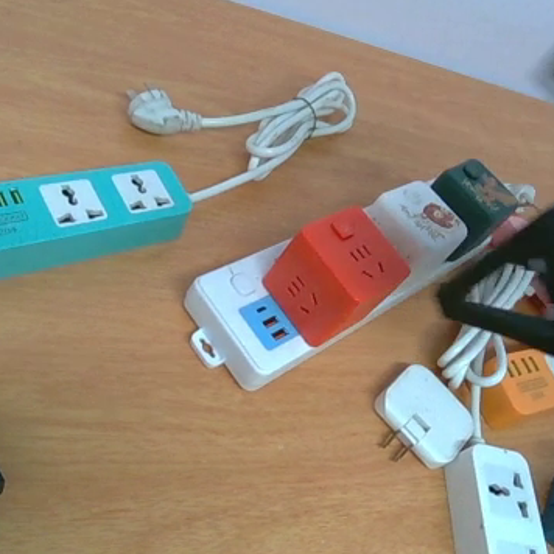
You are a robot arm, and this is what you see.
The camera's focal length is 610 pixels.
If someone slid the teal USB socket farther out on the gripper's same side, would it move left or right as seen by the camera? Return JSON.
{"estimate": "left"}
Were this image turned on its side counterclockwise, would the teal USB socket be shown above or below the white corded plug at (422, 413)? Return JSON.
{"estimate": "below"}
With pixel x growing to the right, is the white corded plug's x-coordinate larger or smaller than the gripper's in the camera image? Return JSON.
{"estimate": "larger"}
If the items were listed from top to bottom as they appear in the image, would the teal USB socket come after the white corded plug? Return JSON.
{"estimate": "no"}
